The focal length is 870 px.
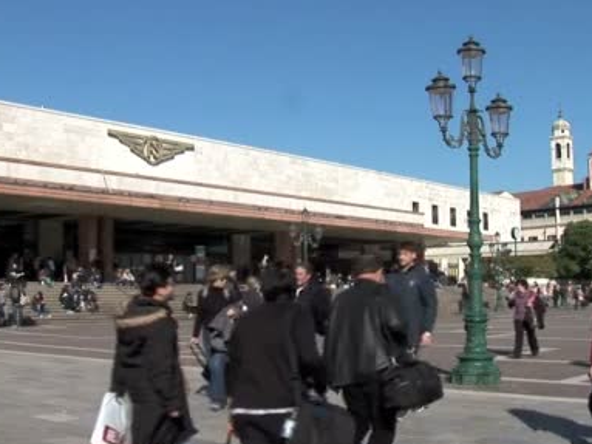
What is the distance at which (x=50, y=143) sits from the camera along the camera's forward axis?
40693 mm

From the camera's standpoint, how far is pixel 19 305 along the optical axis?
90.3 ft

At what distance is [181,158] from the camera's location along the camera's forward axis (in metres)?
46.1

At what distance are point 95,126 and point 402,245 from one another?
36401 mm

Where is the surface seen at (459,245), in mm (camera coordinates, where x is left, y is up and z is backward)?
(-14824, -2095, -78324)

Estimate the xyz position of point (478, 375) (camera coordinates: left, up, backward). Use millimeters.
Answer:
(-2505, -2104, -11848)

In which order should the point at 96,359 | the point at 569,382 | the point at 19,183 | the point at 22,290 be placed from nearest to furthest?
the point at 569,382 < the point at 96,359 < the point at 22,290 < the point at 19,183

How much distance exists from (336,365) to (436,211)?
62.1 metres

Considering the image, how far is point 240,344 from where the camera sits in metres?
4.65

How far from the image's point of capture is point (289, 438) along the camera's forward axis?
175 inches

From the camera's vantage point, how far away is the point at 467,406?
990 centimetres

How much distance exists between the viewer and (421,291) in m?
8.41

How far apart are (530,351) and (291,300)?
525 inches

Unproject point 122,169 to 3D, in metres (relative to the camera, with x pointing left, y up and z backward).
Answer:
(8.39, 2.55, -43.13)

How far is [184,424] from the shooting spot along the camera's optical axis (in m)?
5.51

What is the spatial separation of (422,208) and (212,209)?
2526 centimetres

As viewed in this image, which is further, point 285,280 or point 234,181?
point 234,181

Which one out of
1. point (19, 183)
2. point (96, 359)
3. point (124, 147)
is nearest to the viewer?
point (96, 359)

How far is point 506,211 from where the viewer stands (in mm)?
76878

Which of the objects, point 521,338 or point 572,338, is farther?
point 572,338

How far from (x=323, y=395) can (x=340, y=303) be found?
31.4 inches

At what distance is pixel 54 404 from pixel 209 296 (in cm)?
214

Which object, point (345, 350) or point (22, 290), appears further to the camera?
point (22, 290)
